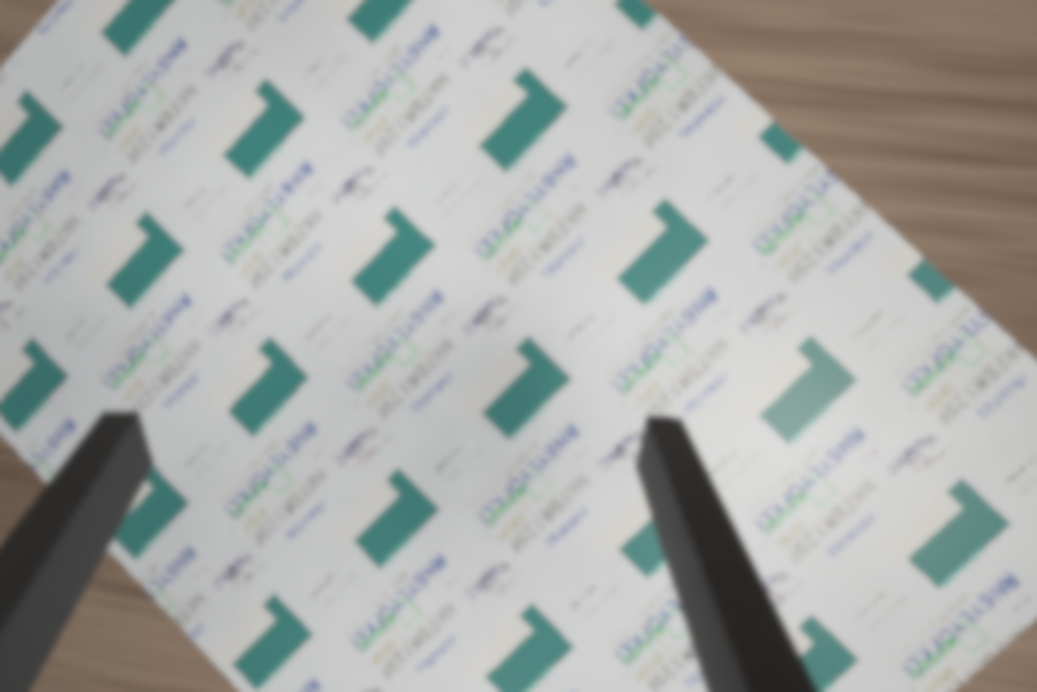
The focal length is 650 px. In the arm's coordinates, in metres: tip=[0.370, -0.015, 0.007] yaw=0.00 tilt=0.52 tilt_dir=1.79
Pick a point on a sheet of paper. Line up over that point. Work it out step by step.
Sheet of paper: at (472, 341)
Where the gripper would land: (440, 387)
Gap right in the image ≈ 0.009 m
Gap up in the image ≈ 0.013 m
Image right, in the arm's axes = (cos(yaw), sin(yaw)) = (cos(0.00), sin(0.00)) = (1.000, 0.000)
Image up, in the arm's axes = (-sin(yaw), cos(yaw)) = (0.000, 1.000)
Move = gap right × image right + gap up × image up = 0.009 × (1.000, 0.000) + 0.013 × (0.000, 1.000) = (0.009, 0.013) m
Target = tip + move = (0.370, -0.015) + (0.009, 0.013) = (0.379, -0.002) m
Length of the move = √(0.009² + 0.013²) = 0.016 m
Lined up to begin with (within 0.02 m)? 0.016 < 0.02, so yes
